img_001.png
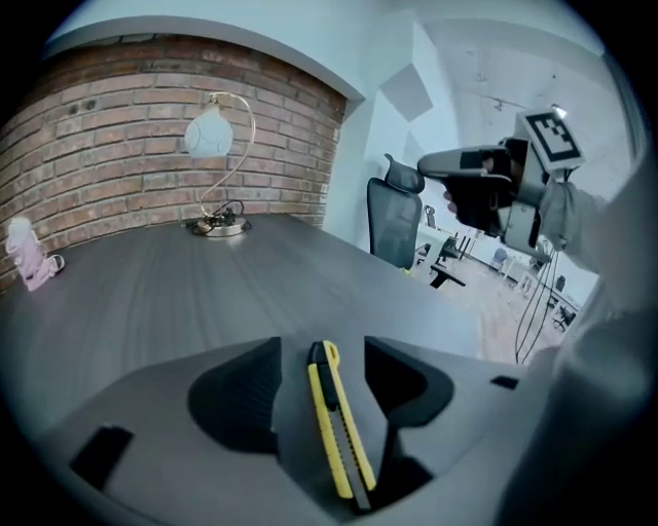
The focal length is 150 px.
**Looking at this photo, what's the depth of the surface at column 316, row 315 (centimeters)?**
20.8

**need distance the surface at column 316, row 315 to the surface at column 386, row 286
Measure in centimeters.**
17.4

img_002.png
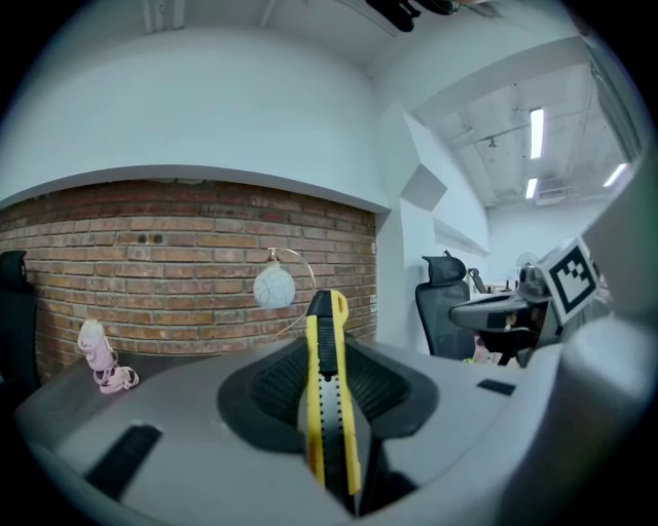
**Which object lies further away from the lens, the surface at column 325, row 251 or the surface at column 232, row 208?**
surface at column 325, row 251

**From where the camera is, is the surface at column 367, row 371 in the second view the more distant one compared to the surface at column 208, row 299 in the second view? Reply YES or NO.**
NO

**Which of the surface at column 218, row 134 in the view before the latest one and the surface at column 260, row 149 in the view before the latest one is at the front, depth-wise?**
surface at column 218, row 134 in the view before the latest one

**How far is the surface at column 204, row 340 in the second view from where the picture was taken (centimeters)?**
46.2

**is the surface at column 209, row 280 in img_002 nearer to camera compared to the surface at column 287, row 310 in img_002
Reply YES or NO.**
YES

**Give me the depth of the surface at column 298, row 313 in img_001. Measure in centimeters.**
20.5

